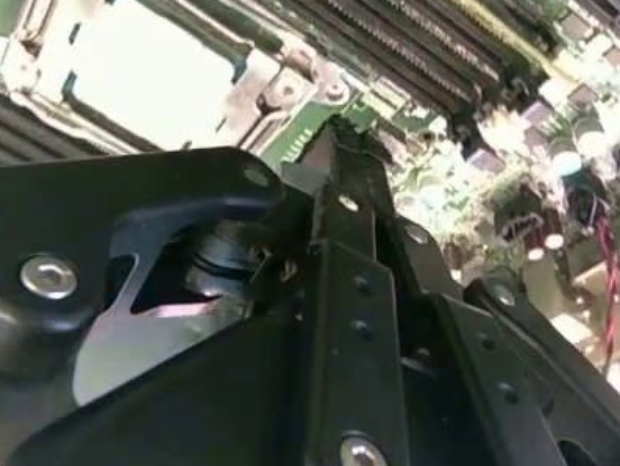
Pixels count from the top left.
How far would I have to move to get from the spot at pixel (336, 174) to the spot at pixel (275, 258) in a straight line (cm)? about 2.6 cm
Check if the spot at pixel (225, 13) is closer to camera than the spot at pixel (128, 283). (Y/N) N
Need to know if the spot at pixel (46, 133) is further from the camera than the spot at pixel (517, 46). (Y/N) Y
